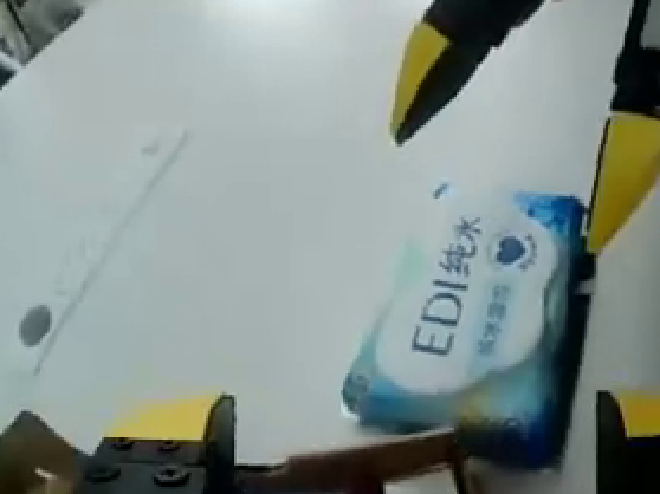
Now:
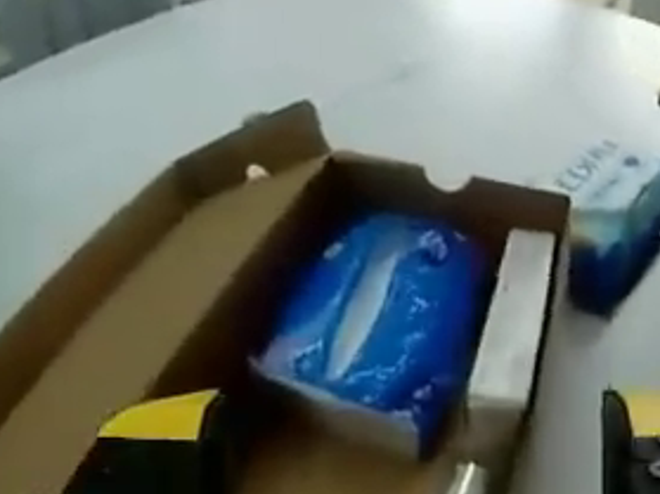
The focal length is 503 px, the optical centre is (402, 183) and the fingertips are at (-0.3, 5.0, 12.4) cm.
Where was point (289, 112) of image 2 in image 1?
[22, 424]
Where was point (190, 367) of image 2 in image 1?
out of view
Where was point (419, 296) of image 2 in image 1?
out of view
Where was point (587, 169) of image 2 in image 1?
[452, 297]
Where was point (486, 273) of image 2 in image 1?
out of view
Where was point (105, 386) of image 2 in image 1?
out of view
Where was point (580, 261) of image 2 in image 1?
[495, 439]
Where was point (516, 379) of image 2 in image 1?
out of view
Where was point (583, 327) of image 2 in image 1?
[531, 485]
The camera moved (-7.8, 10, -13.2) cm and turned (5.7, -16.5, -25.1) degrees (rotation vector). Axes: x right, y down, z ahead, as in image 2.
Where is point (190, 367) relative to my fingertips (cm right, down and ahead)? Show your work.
Match in image 1: out of view, so can't triangulate
Depth ≈ 20.0 cm
Right of the camera ≈ -9.5 cm
Down from the camera ≈ 8.3 cm
Offset = (right, down, depth) - fingertips = (-9.5, 8.3, 20.0) - (-0.3, 5.0, 12.4) = (-9.2, 3.3, 7.6) cm
Between the fingers? no
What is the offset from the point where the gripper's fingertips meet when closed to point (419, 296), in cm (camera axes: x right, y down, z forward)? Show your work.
Match in image 1: out of view, so can't triangulate
Depth ≈ 26.3 cm
Right of the camera = (x - centre x) · depth / focal length = (419 - 402) · 26.3 / 503 = 0.9 cm
Down from the camera = (y - centre y) · depth / focal length = (296 - 183) · 26.3 / 503 = 5.9 cm
Offset = (right, down, depth) - fingertips = (0.9, 5.9, 26.3) - (-0.3, 5.0, 12.4) = (1.2, 0.9, 13.9) cm
Between the fingers? no
